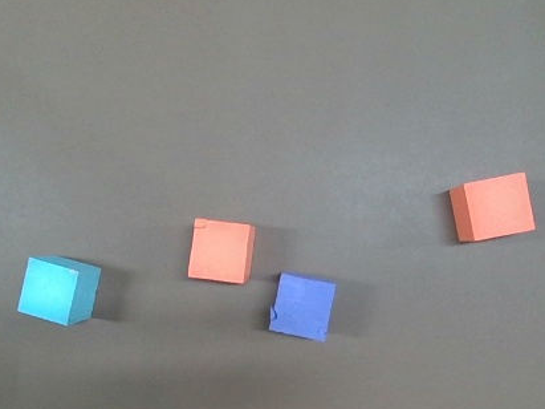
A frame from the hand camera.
[INFO] the blue cube @ column 61, row 286 distance from the orange cube @ column 491, row 209: 45.5 cm.
[INFO] the orange cube @ column 491, row 209 measured width: 7.6 cm.
[INFO] the orange cube @ column 491, row 209 camera depth: 51.5 cm.
[INFO] range to the blue cube @ column 61, row 286: 54.8 cm.
